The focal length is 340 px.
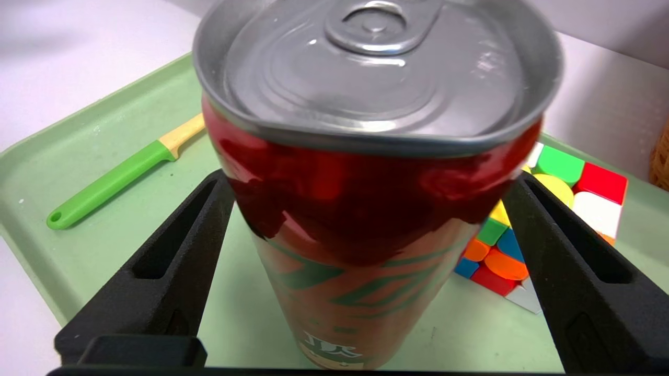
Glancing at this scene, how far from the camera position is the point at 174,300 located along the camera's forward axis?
72 mm

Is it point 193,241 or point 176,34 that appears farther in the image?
point 176,34

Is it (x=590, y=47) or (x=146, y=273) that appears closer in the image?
(x=146, y=273)

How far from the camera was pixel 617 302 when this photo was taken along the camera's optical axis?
66 mm

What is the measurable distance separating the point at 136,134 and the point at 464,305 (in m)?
0.242

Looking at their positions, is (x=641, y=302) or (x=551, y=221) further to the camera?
(x=551, y=221)

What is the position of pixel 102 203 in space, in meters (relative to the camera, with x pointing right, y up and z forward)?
(-0.145, -0.008, 0.208)

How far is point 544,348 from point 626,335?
0.122 m

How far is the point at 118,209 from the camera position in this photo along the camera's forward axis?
207mm

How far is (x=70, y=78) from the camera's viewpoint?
28.6cm

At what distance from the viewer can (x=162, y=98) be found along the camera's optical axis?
26.7cm

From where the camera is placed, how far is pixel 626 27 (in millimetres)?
295

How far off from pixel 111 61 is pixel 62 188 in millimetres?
145

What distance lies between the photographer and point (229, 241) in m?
0.194

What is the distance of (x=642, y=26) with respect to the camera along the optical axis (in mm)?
289

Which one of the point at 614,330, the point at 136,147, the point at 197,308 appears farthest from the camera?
the point at 136,147

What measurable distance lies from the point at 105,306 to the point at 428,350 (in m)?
0.141

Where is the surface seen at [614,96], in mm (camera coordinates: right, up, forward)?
(226, 76, 274)

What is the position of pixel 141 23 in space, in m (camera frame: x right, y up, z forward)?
(-0.198, 0.169, 0.339)

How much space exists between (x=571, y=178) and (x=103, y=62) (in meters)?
0.363

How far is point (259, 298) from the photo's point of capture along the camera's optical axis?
176 millimetres

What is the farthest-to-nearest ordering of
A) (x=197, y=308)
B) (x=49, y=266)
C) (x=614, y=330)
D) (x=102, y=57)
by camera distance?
(x=102, y=57) → (x=49, y=266) → (x=197, y=308) → (x=614, y=330)

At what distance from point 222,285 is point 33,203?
138 millimetres
